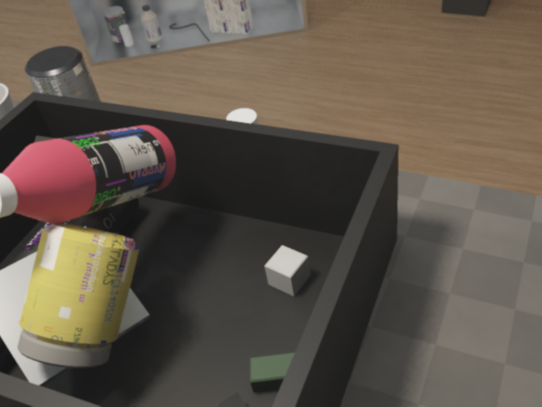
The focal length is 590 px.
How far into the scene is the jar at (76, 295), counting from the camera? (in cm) It's 44 centimeters away.
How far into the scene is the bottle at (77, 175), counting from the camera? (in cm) It's 44 centimeters away.
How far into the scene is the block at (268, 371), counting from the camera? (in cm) It's 47 centimeters away.
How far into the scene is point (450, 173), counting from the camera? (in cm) It's 167 centimeters away.
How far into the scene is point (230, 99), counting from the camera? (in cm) It's 209 centimeters away.
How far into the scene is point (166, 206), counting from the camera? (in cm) It's 66 centimeters away.
